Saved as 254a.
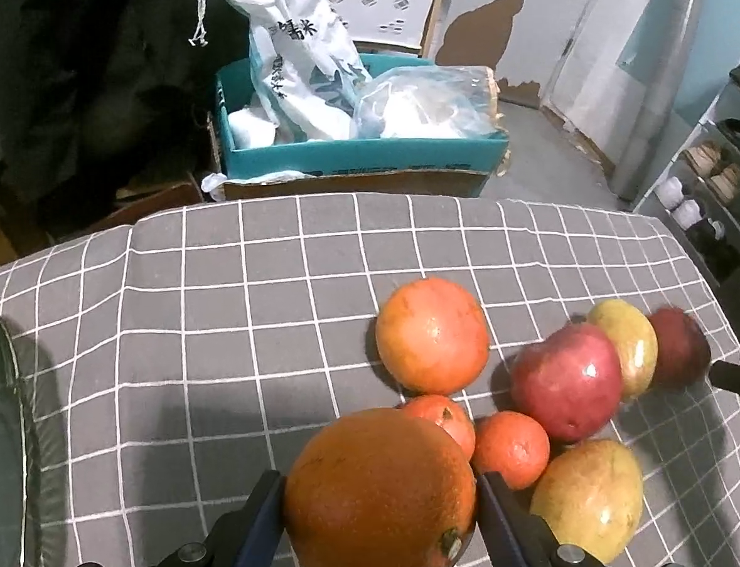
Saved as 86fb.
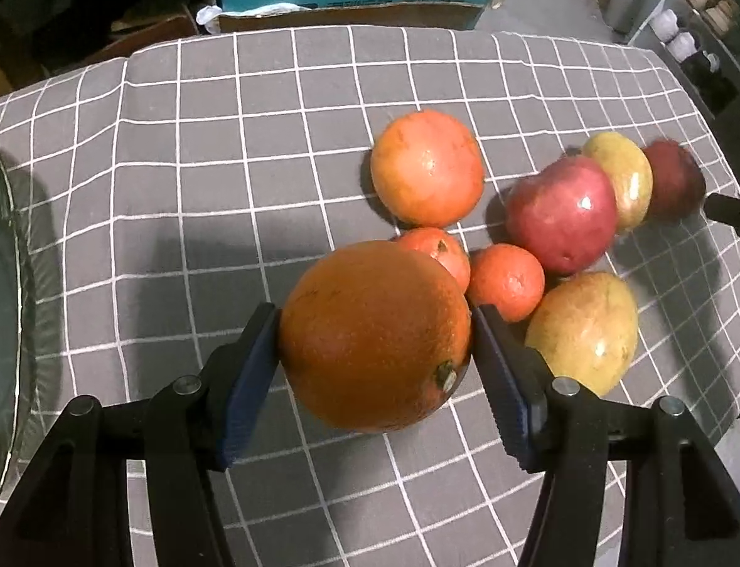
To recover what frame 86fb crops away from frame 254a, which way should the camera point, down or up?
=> up
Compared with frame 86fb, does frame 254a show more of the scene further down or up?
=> up
